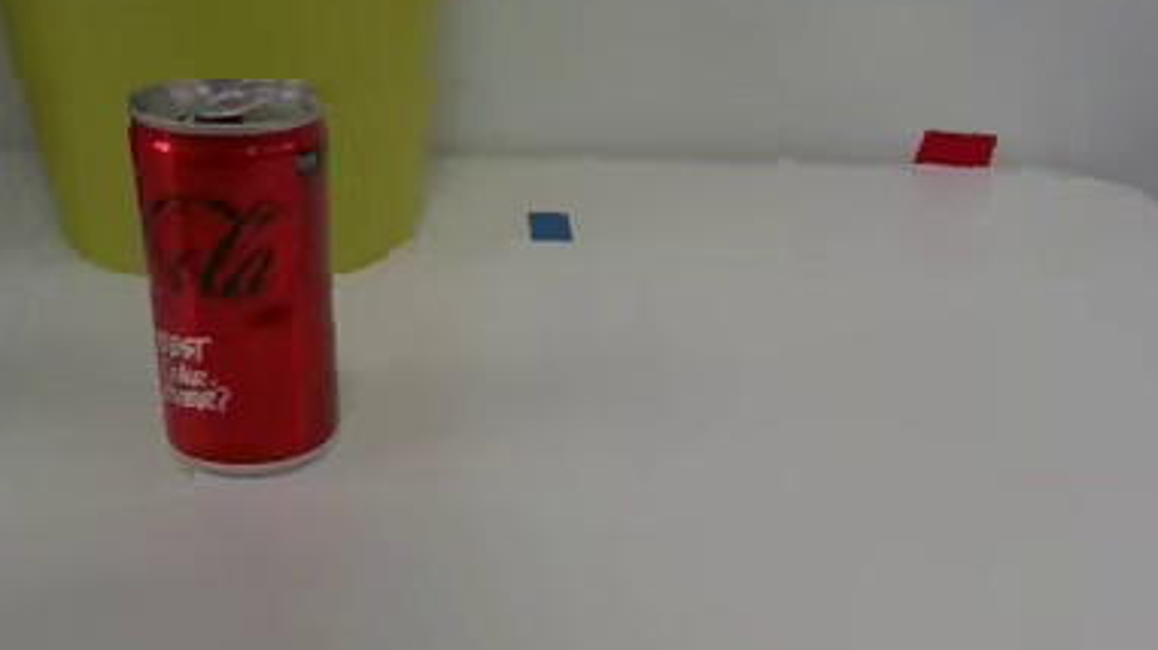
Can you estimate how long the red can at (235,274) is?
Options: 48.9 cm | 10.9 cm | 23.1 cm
10.9 cm
